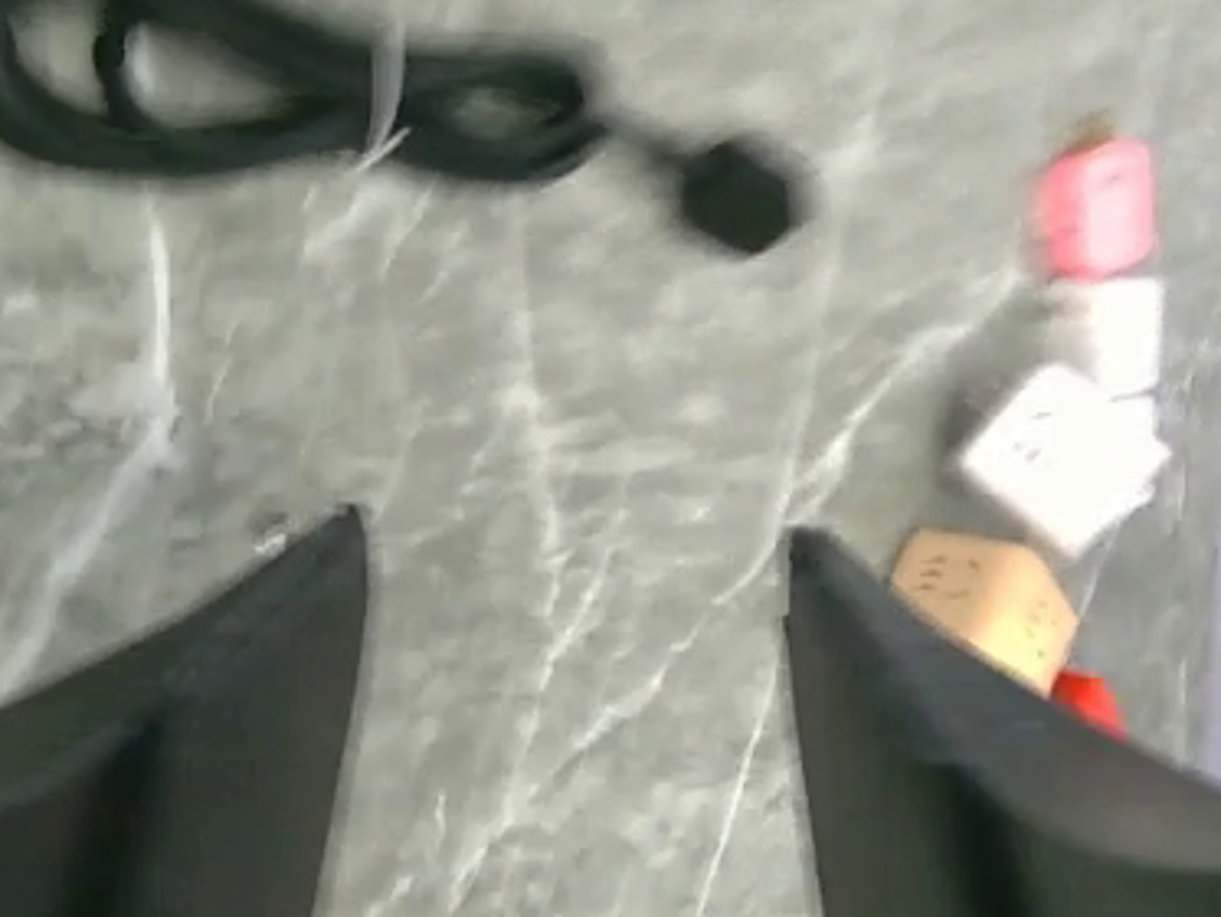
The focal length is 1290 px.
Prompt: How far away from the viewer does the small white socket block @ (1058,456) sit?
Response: 50.0 centimeters

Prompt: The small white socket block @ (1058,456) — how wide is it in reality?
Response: 6.3 centimeters

